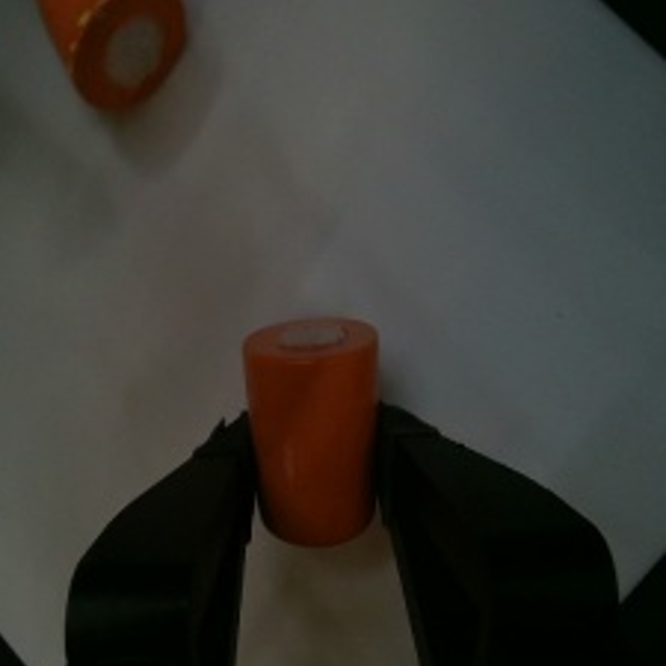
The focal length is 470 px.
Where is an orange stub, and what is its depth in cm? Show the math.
Location: (312, 386)
Opposite edges: (253, 430), (374, 430)
Apparent span = 374 - 253 = 121 px
Actual span ≈ 3.0 cm
Depth = focal length · actual span / apparent span = 470 · 3.0 / 121 = 11.7 cm
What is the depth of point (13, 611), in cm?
19.9
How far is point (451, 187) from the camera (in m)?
0.14
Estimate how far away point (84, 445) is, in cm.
18.0
